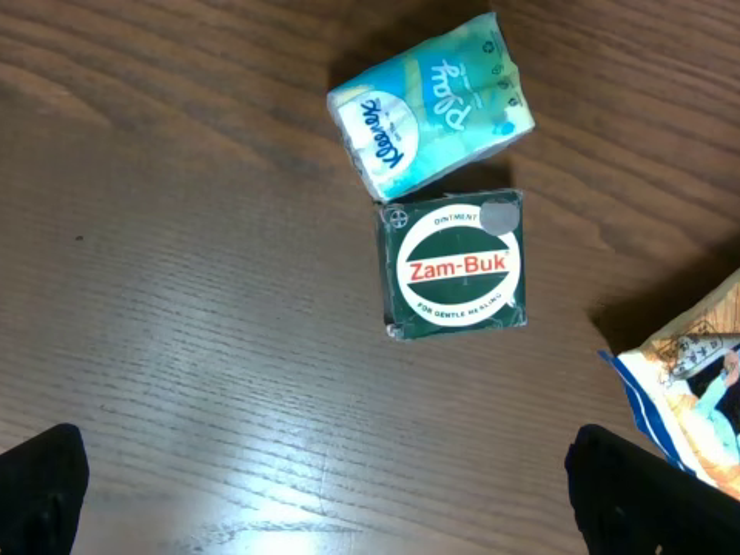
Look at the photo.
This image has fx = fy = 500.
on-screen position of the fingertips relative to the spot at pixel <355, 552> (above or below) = above
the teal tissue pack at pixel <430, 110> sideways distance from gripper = 44 millimeters right
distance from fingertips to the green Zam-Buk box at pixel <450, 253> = 147 millimeters
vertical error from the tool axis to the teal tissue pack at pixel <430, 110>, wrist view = 44 millimeters up
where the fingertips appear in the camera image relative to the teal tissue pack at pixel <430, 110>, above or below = below
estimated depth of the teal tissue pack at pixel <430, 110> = 202 millimeters
